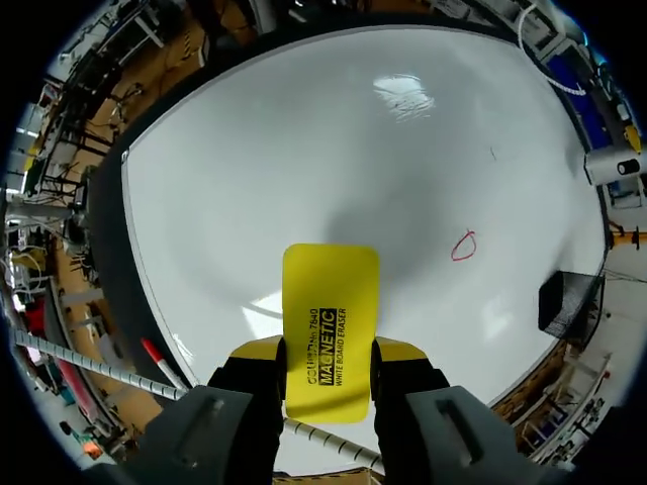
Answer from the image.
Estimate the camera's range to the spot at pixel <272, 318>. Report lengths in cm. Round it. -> 19
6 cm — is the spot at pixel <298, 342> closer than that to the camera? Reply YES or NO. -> NO
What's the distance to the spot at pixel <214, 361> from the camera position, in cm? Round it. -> 19
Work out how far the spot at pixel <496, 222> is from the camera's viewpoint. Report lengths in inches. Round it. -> 7
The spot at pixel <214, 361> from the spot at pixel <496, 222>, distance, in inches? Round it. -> 14
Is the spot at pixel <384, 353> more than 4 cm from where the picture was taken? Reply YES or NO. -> YES
